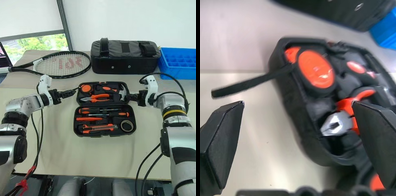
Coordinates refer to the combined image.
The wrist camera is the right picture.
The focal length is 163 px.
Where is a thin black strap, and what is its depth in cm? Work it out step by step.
Pixel: (250, 83)
Endpoints: (211, 96), (296, 66)
Span in the image = √((296 − 211)² + (96 − 66)²) = 90 px
Actual span ≈ 7.9 cm
Distance = focal length × actual span / span in the image = 163 × 7.9 / 90 = 14.3 cm
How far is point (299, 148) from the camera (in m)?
0.15
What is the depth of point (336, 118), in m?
0.16
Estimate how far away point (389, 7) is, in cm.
38.1
